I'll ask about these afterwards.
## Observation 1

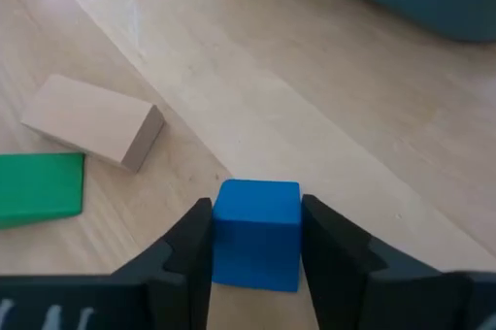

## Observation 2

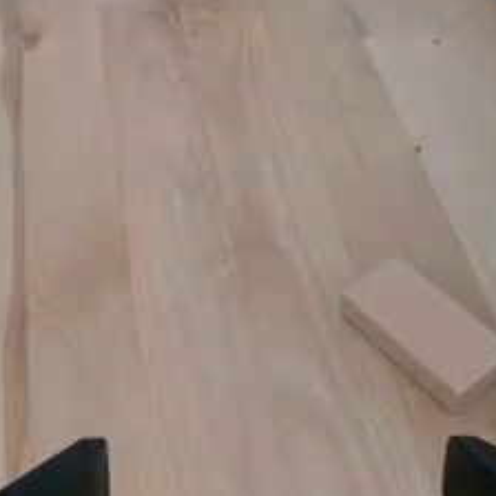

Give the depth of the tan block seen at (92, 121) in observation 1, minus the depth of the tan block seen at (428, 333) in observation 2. -0.127 m
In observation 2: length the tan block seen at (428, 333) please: 0.062 m
